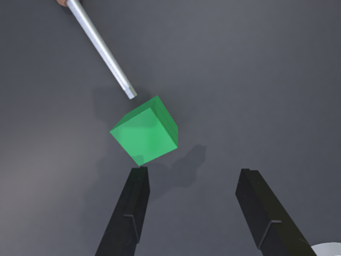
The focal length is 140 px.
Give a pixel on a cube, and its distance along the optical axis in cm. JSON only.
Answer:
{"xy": [147, 132], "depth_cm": 11.7}

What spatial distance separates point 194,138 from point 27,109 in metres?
0.190

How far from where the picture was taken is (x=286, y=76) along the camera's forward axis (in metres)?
0.132

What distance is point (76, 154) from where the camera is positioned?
0.604 ft

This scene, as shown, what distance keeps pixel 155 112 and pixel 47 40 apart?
0.119m

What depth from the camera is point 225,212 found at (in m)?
0.218

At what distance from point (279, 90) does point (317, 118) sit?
2.09 inches

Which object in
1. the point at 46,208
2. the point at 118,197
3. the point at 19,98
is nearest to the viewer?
the point at 19,98

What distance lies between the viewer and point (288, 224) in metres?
0.066

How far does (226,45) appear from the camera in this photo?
12.4 cm

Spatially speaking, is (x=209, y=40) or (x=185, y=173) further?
(x=185, y=173)

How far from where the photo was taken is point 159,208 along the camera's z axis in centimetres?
22.2

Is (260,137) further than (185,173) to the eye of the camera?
No

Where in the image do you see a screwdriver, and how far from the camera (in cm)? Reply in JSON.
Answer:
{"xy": [99, 45], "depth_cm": 11.6}

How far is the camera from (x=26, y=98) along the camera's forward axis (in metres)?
0.155

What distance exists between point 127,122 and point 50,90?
102mm

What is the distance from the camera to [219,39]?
0.122 metres

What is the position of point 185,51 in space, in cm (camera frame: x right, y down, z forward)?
(1.3, -6.8, 12.7)

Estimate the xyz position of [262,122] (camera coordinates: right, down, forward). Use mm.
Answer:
(97, -6, 152)
